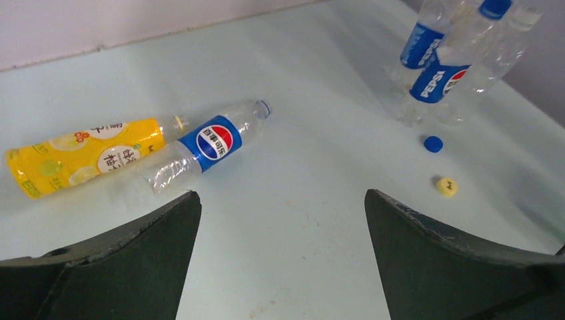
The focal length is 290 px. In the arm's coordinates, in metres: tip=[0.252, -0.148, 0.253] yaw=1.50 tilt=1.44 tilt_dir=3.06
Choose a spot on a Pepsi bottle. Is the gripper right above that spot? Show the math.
Pepsi bottle: pixel (210, 141)
Going straight down, the gripper lands at: (259, 279)
Error right in the picture: about -0.077 m
Error up in the picture: about 0.169 m
Picture right, in the arm's axes = (cos(yaw), sin(yaw)) = (cos(1.50), sin(1.50)) = (0.071, 0.997)
Picture up, in the arm's axes = (-sin(yaw), cos(yaw)) = (-0.997, 0.071)
Move = error right * picture right + error up * picture up = -0.077 * (0.071, 0.997) + 0.169 * (-0.997, 0.071) = (-0.174, -0.065) m
Target = tip + move = (0.252, -0.148) + (-0.174, -0.065) = (0.078, -0.213) m
Length of the move = sqrt((-0.174)^2 + (-0.065)^2) = 0.186 m
Lined up (within 0.02 m)? 0.186 >= 0.02, so no
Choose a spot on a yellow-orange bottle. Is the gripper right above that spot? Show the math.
Yellow-orange bottle: pixel (82, 157)
Going straight down, the gripper lands at: (259, 279)
Error right in the picture: about -0.227 m
Error up in the picture: about 0.127 m
Picture right, in the arm's axes = (cos(yaw), sin(yaw)) = (cos(1.50), sin(1.50)) = (0.071, 0.997)
Picture up, in the arm's axes = (-sin(yaw), cos(yaw)) = (-0.997, 0.071)
Move = error right * picture right + error up * picture up = -0.227 * (0.071, 0.997) + 0.127 * (-0.997, 0.071) = (-0.143, -0.217) m
Target = tip + move = (0.252, -0.148) + (-0.143, -0.217) = (0.109, -0.365) m
Length of the move = sqrt((-0.143)^2 + (-0.217)^2) = 0.260 m
Lined up (within 0.02 m)? 0.260 >= 0.02, so no
